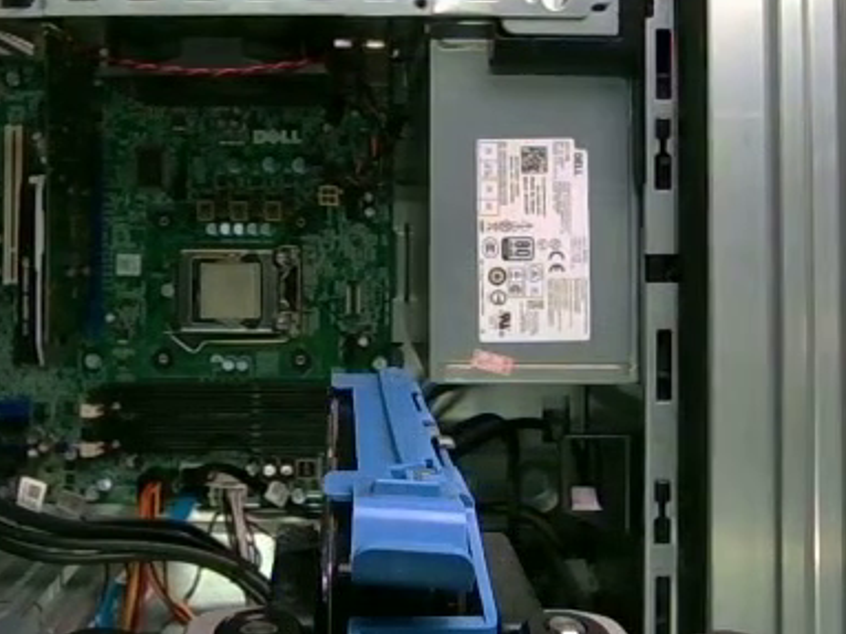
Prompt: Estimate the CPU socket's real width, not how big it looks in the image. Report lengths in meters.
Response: 0.045

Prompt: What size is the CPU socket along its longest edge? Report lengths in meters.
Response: 0.065

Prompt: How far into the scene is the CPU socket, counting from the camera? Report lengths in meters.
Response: 0.470

